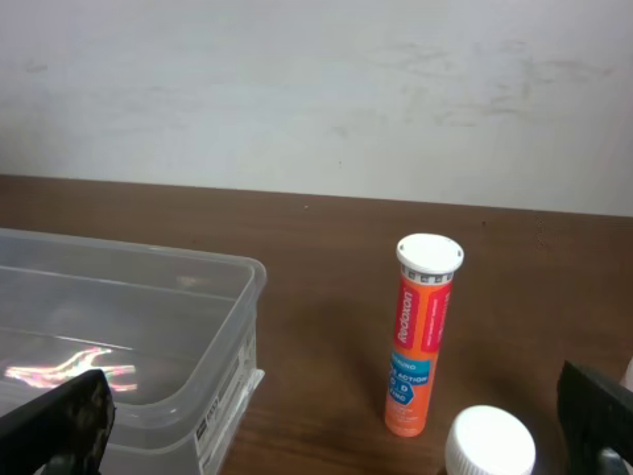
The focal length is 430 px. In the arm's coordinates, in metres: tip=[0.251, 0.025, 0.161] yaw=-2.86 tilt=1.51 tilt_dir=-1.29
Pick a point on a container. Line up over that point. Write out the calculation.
Container: pixel (431, 256)
Going straight down, the gripper lands: below the image
Offset right in the image ≈ 0.057 m
Offset up in the image ≈ 0.121 m
Image right, in the arm's axes = (cos(yaw), sin(yaw)) = (cos(-2.86), sin(-2.86)) = (-0.961, -0.278)
Image up, in the arm's axes = (-sin(yaw), cos(yaw)) = (0.278, -0.961)
Move = offset right × image right + offset up × image up = 0.057 × (-0.961, -0.278) + 0.121 × (0.278, -0.961) = (-0.021, -0.132) m
New position = tip + move = (0.251, 0.025) + (-0.021, -0.132) = (0.230, -0.107) m
Length of the move = √((-0.021)² + (-0.132)²) = 0.134 m
Lined up before the move (within 0.02 m)? 0.134 ≥ 0.02, so no
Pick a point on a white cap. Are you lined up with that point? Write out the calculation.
White cap: pixel (489, 449)
Going straight down, the gripper lands: below the image
Offset right in the image ≈ 0.061 m
Offset up in the image ≈ 0.029 m
Image right, in the arm's axes = (cos(yaw), sin(yaw)) = (cos(-2.86), sin(-2.86)) = (-0.961, -0.278)
Image up, in the arm's axes = (-sin(yaw), cos(yaw)) = (0.278, -0.961)
Move = offset right × image right + offset up × image up = 0.061 × (-0.961, -0.278) + 0.029 × (0.278, -0.961) = (-0.051, -0.045) m
New position = tip + move = (0.251, 0.025) + (-0.051, -0.045) = (0.200, -0.020) m
Length of the move = √((-0.051)² + (-0.045)²) = 0.068 m
Lined up (within 0.02 m)? 0.068 ≥ 0.02, so no
